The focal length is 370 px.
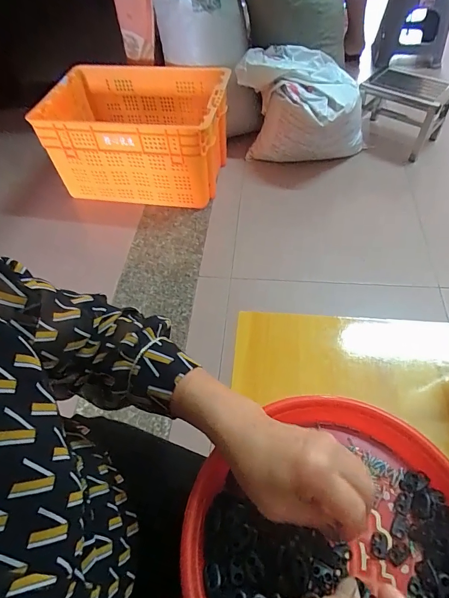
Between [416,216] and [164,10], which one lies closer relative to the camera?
[164,10]

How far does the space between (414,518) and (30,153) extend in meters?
1.712

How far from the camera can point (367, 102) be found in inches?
59.68

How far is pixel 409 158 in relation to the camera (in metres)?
1.483

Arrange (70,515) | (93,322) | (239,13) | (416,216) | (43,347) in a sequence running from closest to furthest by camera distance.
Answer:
(70,515), (43,347), (93,322), (239,13), (416,216)

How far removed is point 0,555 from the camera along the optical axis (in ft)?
0.712

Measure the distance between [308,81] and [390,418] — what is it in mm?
1293

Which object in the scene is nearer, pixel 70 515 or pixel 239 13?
pixel 70 515

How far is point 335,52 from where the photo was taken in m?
1.402

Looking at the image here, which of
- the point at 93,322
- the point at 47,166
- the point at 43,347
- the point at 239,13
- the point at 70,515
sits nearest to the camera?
the point at 70,515

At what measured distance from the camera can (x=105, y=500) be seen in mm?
349

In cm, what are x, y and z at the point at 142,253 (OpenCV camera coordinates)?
(-27.4, -15.2, 122.5)

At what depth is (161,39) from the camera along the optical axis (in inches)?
51.99

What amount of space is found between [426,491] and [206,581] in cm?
19.9

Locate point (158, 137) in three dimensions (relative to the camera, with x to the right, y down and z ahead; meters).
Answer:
(-0.201, -0.490, 1.114)

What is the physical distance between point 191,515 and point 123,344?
0.158 metres

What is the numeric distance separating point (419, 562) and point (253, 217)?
1306 millimetres

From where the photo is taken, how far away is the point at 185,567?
288 millimetres

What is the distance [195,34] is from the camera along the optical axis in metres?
1.199

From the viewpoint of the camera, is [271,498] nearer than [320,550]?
Yes

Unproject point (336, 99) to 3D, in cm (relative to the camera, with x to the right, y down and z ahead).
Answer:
(37.6, -66.9, 123.3)

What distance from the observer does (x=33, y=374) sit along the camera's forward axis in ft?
0.849
